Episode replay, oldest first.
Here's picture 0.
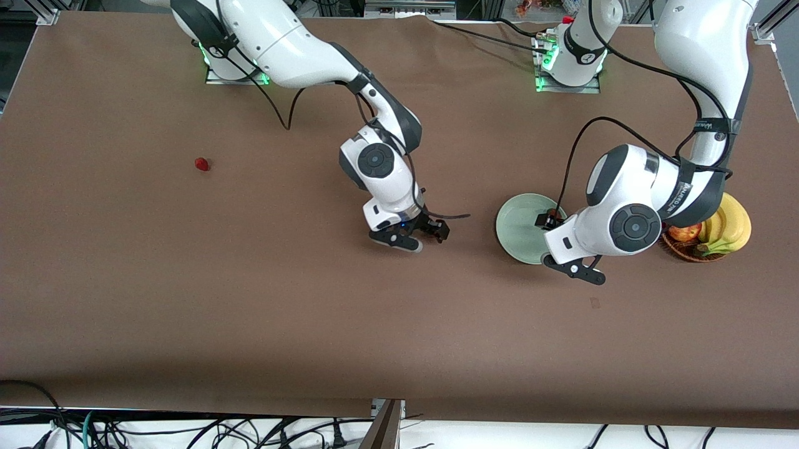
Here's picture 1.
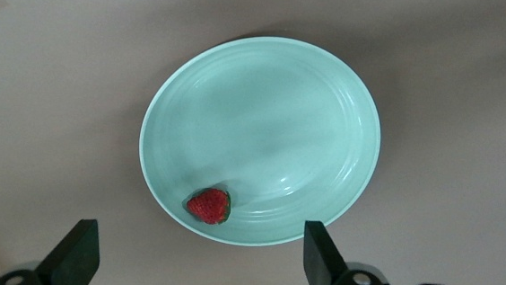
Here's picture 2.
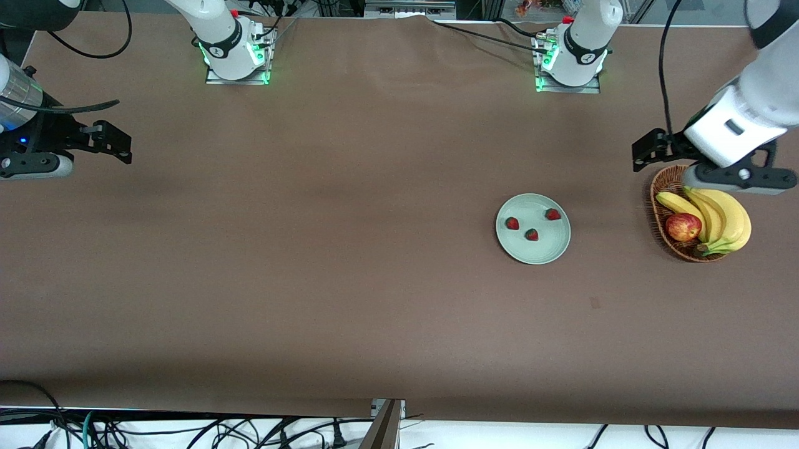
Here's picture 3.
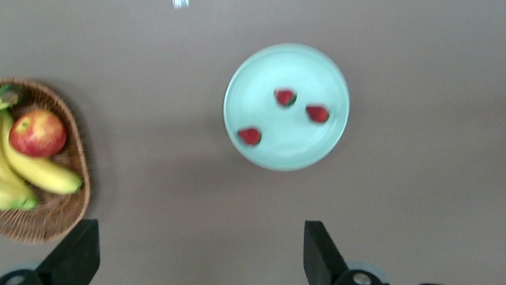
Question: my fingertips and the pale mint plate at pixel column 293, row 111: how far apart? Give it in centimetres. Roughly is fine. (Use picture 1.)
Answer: 16

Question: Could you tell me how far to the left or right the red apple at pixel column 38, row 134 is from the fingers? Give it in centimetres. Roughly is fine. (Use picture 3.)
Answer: left: 27

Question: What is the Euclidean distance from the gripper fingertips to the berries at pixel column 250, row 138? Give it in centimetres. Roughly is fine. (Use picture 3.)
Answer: 39

